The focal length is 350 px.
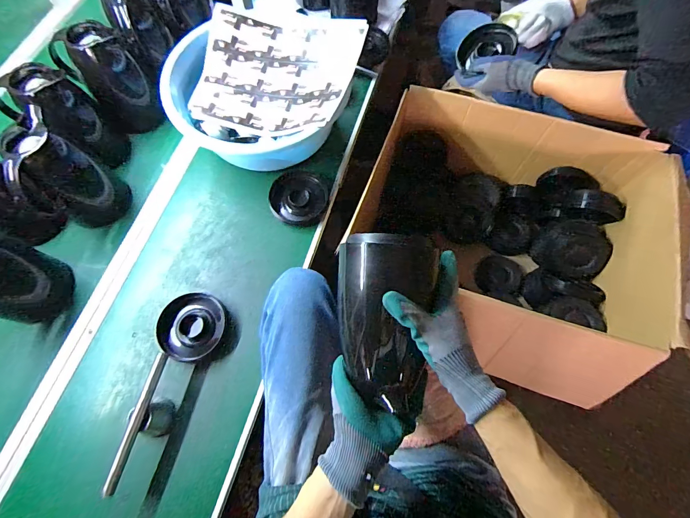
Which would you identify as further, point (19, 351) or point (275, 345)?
point (19, 351)

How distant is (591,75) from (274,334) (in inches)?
27.98

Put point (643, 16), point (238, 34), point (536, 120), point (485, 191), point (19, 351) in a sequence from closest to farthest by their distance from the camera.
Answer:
point (643, 16)
point (19, 351)
point (238, 34)
point (536, 120)
point (485, 191)

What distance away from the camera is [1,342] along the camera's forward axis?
0.62m

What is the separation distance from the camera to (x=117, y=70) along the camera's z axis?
0.72 m

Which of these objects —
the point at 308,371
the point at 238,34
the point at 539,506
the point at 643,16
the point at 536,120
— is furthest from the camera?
the point at 536,120

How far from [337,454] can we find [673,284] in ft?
2.28

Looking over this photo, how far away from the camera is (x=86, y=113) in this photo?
2.297 ft

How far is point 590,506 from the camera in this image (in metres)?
0.33

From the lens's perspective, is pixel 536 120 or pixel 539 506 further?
pixel 536 120

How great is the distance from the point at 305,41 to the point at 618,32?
59.0 cm

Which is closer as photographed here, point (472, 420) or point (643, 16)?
point (472, 420)

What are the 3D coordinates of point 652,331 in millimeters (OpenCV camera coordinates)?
(585, 137, 666)

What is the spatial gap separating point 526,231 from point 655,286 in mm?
345

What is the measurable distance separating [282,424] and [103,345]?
0.38 m

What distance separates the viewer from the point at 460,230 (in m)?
1.04

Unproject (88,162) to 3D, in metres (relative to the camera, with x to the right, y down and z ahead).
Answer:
(-0.497, -0.187, 0.680)

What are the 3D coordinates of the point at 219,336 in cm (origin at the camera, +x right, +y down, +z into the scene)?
(-22.7, 14.0, 63.4)

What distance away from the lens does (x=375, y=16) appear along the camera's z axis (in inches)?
36.56

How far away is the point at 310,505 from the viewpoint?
0.37m

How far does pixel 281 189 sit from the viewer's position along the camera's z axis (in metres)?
0.73

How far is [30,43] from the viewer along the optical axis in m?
0.91

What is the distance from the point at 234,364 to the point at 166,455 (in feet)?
0.56
